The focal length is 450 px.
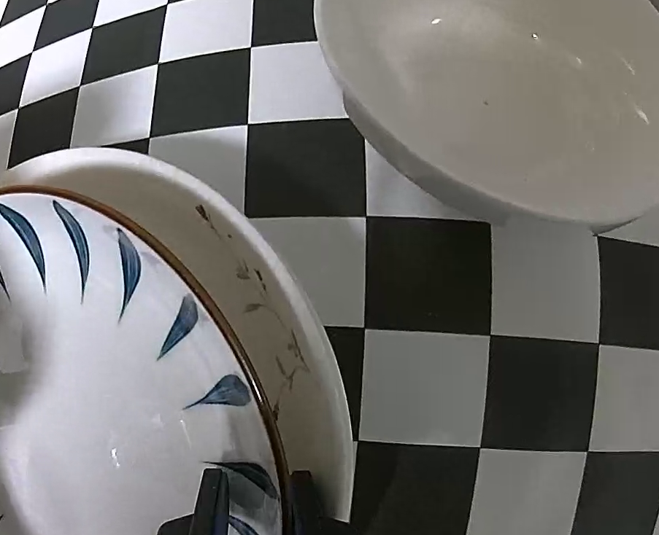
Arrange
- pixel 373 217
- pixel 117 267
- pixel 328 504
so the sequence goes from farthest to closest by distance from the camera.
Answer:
pixel 373 217 → pixel 117 267 → pixel 328 504

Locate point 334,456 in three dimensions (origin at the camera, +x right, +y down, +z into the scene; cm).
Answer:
(0.2, 4.5, 10.1)

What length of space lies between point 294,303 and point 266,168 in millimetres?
70

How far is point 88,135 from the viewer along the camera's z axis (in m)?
0.172

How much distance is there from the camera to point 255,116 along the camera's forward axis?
6.39 inches

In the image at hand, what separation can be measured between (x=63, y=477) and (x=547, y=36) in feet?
0.832

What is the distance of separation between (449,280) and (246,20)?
0.133 metres

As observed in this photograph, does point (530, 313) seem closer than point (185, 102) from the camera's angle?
Yes

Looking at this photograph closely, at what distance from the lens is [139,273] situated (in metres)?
0.125

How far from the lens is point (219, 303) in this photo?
10.4 cm

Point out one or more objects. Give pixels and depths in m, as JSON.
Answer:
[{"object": "plain white bowl", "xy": [510, 64], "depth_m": 0.155}]

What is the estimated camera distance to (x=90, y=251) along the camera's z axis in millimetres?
126

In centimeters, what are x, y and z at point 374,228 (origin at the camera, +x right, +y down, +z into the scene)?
(1.5, -1.3, 15.1)

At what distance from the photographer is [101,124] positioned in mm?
172

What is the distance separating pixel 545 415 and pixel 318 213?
0.103m

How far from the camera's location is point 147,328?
12.6 cm

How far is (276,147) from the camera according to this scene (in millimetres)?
159

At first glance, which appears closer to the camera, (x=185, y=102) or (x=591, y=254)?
(x=591, y=254)
